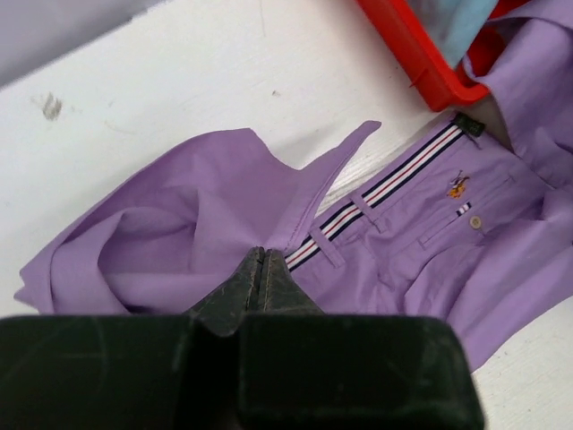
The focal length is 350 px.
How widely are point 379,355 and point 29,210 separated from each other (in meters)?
0.47

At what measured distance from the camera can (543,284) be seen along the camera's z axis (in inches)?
14.19

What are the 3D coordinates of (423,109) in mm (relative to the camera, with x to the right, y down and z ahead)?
(172, -130, 418)

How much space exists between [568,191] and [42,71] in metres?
0.62

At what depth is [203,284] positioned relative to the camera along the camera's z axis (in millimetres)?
303

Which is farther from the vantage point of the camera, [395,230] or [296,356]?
[395,230]

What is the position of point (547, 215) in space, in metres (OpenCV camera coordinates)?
(0.271, -0.003, 0.352)

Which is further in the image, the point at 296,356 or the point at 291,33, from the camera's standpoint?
the point at 291,33

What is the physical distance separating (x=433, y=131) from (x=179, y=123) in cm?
30.0

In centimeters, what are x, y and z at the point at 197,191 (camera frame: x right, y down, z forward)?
(-7.6, -2.5, 32.6)

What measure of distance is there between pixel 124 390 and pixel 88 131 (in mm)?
449

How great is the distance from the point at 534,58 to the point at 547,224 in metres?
0.17

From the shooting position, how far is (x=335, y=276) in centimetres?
36.6

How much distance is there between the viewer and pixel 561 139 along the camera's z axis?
16.05 inches

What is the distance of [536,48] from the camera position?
350 mm

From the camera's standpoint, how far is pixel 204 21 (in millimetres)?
424

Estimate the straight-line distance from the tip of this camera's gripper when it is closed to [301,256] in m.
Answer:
0.23

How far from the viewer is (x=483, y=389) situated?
1.286 ft

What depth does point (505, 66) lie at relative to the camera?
1.155 feet

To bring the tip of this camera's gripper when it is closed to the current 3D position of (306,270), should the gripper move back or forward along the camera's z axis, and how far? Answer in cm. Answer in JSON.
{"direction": "forward", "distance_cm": 22.3}

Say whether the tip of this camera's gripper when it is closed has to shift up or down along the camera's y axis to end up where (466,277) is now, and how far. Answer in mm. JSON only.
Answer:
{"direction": "down", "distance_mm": 46}

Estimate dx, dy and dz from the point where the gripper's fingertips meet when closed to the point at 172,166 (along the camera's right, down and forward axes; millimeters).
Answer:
(-99, -68, 192)

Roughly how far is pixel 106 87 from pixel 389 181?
0.35m

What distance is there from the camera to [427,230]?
404 millimetres
